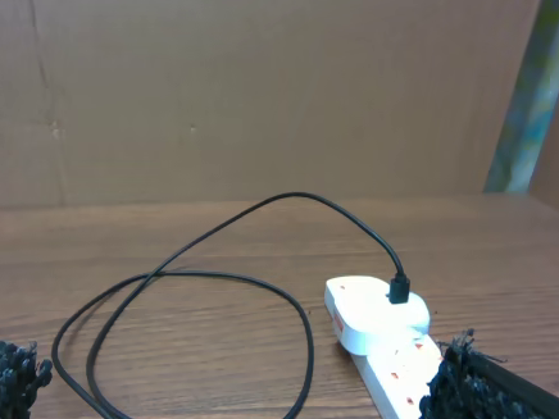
how far away is the spot at (358, 317) from the camera in this shot
Tell me briefly.
It's about 32.0 centimetres away.
Tell me the distance between the camera and the spot at (139, 236). Tell me briefly.
It's about 52.2 centimetres away.
Give an estimate of the distance between the spot at (472, 201) and the spot at (139, 236). Tell me briefly.
About 50.6 centimetres.
how far is it the spot at (0, 31) to the spot at (519, 238)
Tell me briefly.
They're about 71.5 centimetres apart.
How far away from the viewer does the spot at (0, 31) sit? Tell me briefly.
Around 48.9 centimetres.
How far from the camera would you say the spot at (519, 238) is? Tell me briefly.
The camera is 57.0 centimetres from the spot at (519, 238).
Need depth of the spot at (254, 145) from the camera. Tell me briefly.
The spot at (254, 145) sits about 61.3 centimetres away.
What depth does the camera see the spot at (472, 201) at? Tell me briefly.
About 67.7 centimetres.
